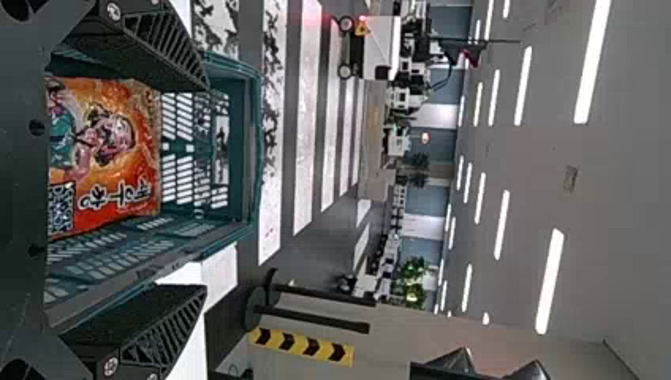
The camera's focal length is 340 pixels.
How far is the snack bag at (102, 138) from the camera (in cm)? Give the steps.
Actual size ≈ 14.7 cm
Edges: (102, 80), (104, 223)
Size in pixels = sqrt((104 - 102)^2 + (223 - 80)^2) = 143 px
Distance from the camera = focal length * actual size / size in pixels = 340 * 14.7 / 143 = 35.0 cm
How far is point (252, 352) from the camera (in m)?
2.586
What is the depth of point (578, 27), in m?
3.822
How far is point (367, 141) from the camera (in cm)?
677.4
